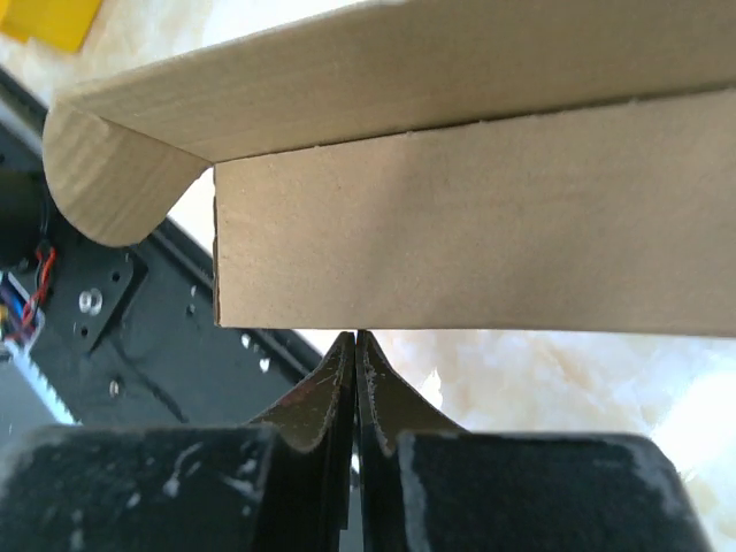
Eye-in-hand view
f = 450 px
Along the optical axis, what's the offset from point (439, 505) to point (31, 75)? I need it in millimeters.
~287 millimeters

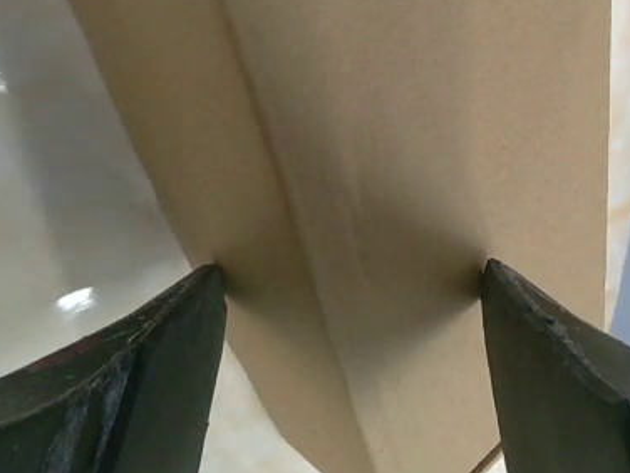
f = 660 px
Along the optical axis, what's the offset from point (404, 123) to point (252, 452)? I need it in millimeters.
~94 millimeters

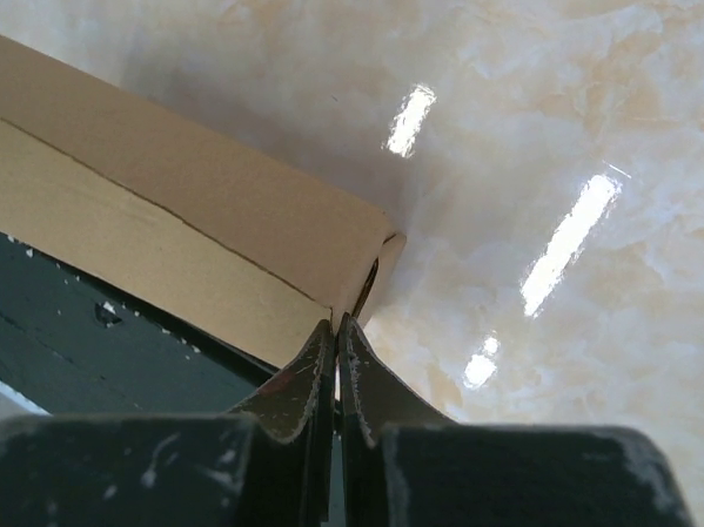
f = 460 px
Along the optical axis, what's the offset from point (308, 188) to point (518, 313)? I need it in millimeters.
~76 millimeters

